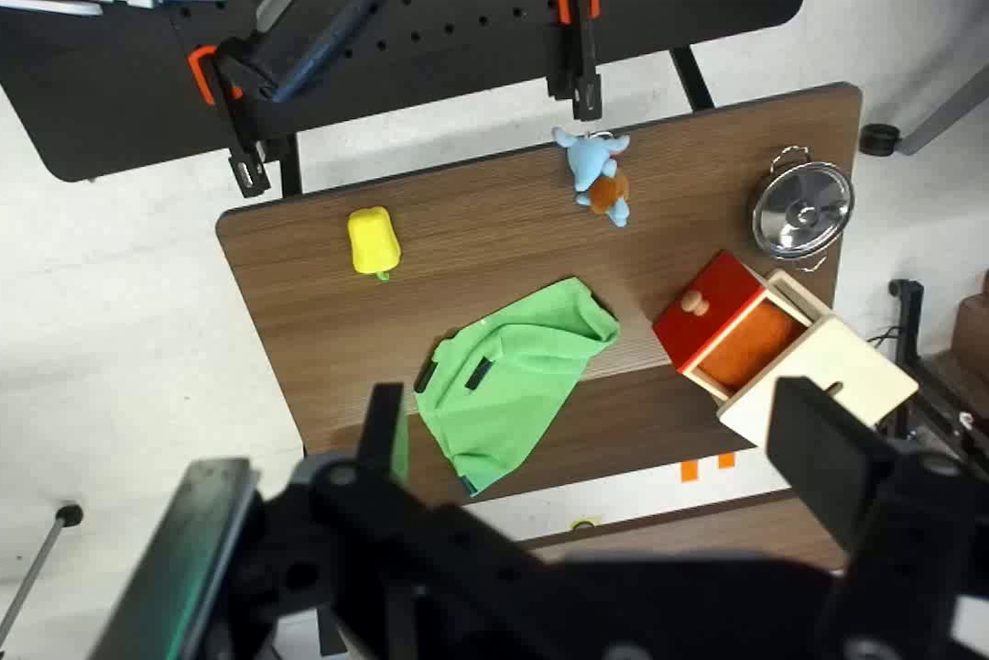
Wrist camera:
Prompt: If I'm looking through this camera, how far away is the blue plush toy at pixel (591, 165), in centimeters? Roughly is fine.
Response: 61 cm

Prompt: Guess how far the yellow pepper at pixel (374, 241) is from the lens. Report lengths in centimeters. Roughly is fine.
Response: 64 cm

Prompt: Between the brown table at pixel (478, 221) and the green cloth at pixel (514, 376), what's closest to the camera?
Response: the brown table

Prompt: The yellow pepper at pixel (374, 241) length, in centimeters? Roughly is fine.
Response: 7 cm

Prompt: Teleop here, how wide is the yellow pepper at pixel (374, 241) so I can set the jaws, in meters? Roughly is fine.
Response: 0.05 m

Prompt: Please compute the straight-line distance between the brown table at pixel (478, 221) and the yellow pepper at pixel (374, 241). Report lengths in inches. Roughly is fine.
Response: 4 in

